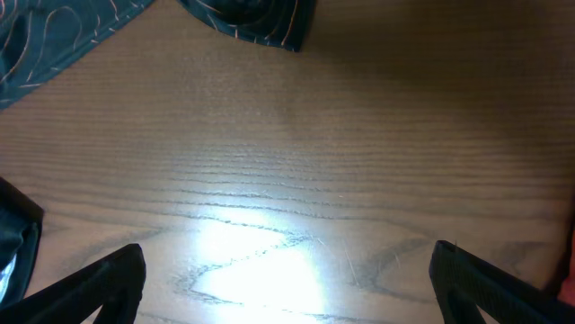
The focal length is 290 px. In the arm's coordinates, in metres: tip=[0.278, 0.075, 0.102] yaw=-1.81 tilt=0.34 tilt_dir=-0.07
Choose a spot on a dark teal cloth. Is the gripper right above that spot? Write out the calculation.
Dark teal cloth: at (52, 30)
Going straight down, the gripper lands at: (295, 194)
Offset right in the image ≈ -0.173 m
Offset up in the image ≈ 0.115 m
Image right, in the arm's axes = (cos(yaw), sin(yaw)) = (cos(-1.81), sin(-1.81)) = (-0.237, -0.972)
Image up, in the arm's axes = (-sin(yaw), cos(yaw)) = (0.972, -0.237)
Move = offset right · image right + offset up · image up = -0.173 · (-0.237, -0.972) + 0.115 · (0.972, -0.237) = (0.153, 0.141) m
New position = tip + move = (0.278, 0.075) + (0.153, 0.141) = (0.431, 0.216) m
Length of the move = √(0.153² + 0.141²) = 0.208 m
Lined up (within 0.02 m)? 0.208 ≥ 0.02, so no
